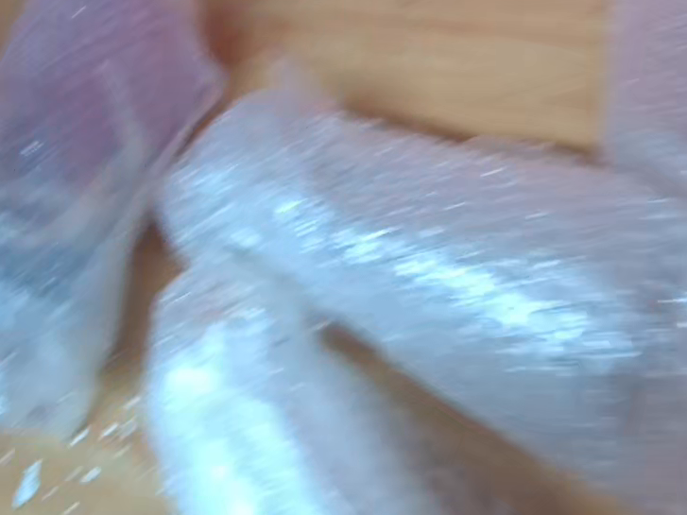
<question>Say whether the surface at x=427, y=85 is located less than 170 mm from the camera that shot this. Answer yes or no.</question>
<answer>no</answer>
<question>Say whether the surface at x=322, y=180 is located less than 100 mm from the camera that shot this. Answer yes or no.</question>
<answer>no</answer>
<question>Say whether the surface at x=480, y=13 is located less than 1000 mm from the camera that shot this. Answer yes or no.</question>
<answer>yes</answer>
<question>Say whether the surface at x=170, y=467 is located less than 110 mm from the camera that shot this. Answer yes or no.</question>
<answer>no</answer>
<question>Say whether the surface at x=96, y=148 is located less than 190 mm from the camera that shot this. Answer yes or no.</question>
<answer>no</answer>
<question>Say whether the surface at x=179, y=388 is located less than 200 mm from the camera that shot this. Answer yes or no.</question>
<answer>no</answer>
